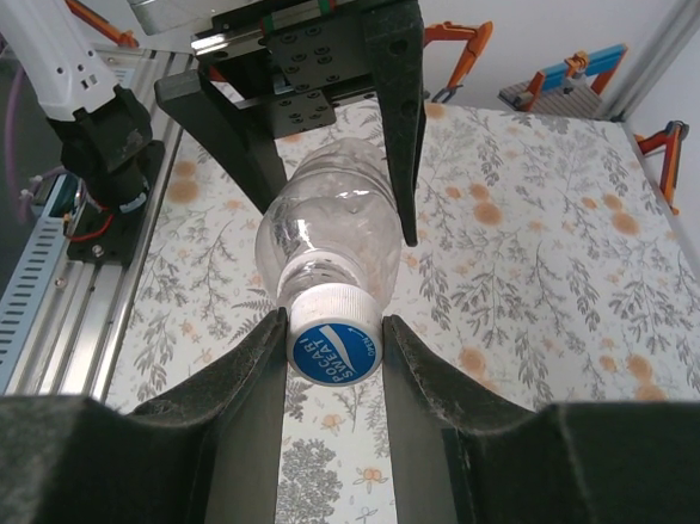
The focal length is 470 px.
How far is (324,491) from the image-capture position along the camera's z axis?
16.78 inches

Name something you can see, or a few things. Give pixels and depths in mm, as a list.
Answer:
- white bottle cap (335, 338): 134 mm
- metal rail (67, 320): 485 mm

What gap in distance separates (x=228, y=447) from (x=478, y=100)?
0.881m

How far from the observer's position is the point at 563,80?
32.22 inches

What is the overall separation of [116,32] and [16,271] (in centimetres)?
43.5

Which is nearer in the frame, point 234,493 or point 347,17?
point 234,493

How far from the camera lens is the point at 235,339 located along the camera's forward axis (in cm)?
49.7

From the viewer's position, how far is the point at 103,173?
0.494 m

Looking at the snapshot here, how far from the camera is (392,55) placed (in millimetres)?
183

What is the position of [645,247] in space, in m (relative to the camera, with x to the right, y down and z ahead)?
(0.408, -0.020, 0.651)

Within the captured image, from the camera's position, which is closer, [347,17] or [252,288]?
[347,17]

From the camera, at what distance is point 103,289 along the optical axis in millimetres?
511

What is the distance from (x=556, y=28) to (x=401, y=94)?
2.234 feet

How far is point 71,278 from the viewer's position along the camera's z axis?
20.16 inches

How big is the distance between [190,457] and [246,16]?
0.585 feet

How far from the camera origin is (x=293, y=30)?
179mm

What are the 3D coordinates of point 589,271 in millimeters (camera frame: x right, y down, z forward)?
(311, 12, 612)

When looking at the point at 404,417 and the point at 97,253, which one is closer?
the point at 404,417
